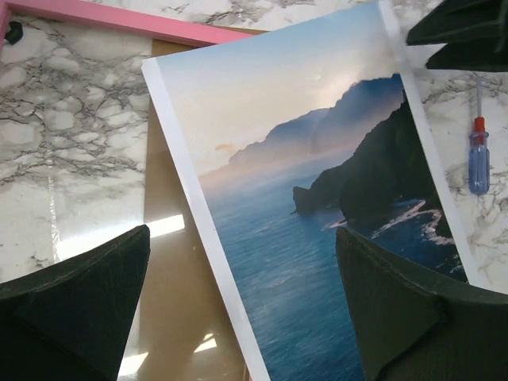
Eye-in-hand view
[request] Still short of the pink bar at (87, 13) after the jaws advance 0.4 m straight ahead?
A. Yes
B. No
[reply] B
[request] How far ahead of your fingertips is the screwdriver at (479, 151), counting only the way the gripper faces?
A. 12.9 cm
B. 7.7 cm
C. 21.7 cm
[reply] C
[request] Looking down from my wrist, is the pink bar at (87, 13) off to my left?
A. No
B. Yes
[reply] B
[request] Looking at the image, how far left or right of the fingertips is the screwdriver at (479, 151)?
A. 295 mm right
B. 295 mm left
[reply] A
